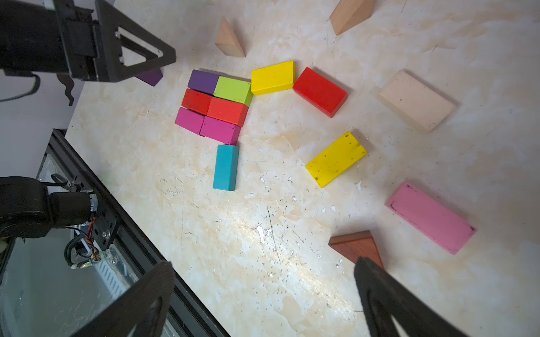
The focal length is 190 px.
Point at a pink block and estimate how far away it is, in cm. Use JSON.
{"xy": [411, 204], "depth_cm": 18.1}
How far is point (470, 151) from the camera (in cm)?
18.0
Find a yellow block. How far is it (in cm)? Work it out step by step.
Pixel: (346, 151)
Endpoints: (313, 176), (358, 141)
Apparent span = √((358 − 313)² + (176 − 141)²) = 57 px
True span ≈ 6.0 cm
Distance from the camera = focal length × true span / apparent span = 190 × 6.0 / 57 = 20.0 cm
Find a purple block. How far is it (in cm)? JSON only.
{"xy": [203, 81], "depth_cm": 30.8}
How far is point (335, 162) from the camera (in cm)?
21.2
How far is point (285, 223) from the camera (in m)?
0.243
